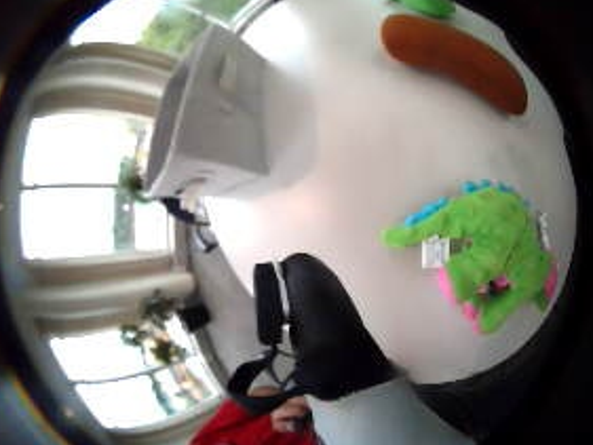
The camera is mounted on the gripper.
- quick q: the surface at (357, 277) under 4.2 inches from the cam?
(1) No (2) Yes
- 1
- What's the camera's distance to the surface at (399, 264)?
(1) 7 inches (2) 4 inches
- 1
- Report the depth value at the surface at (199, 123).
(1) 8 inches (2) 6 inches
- 2
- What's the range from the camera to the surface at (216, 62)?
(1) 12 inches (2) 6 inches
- 2
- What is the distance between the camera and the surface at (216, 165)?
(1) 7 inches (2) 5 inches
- 1
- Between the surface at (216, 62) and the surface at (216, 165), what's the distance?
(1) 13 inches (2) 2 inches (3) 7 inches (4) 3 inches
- 3
